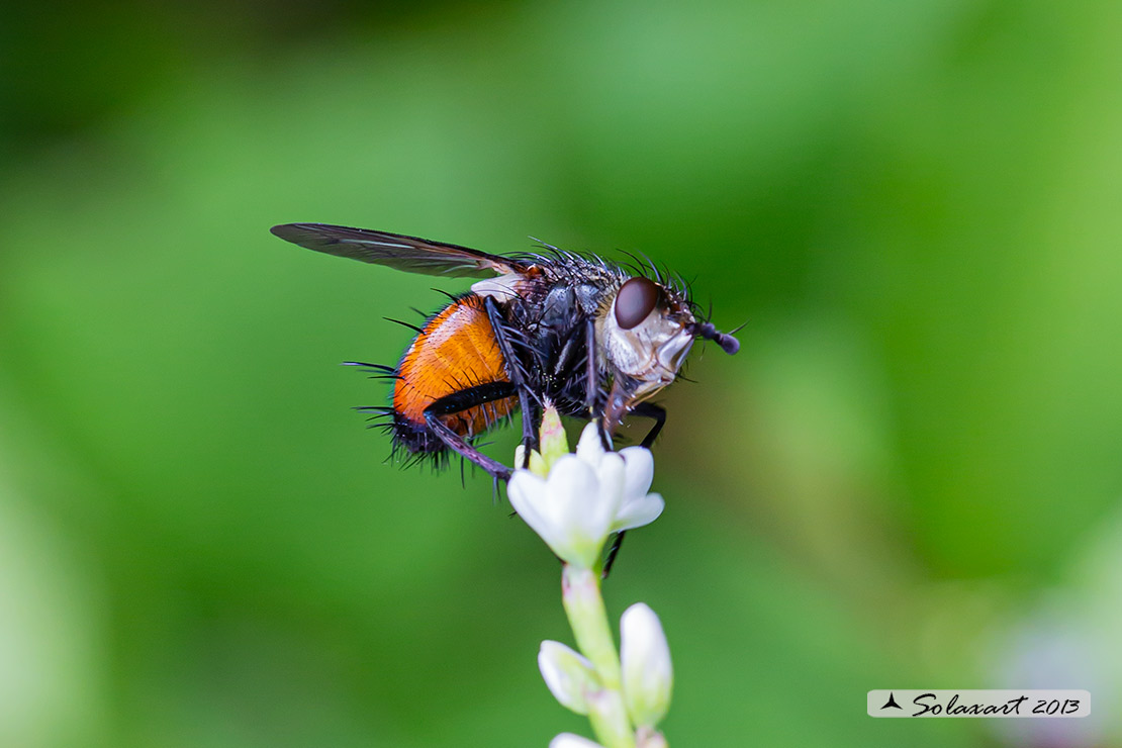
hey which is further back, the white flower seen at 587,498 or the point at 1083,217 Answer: The point at 1083,217
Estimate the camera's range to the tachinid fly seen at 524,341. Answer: 5.1 cm
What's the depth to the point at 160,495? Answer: 7.1 cm
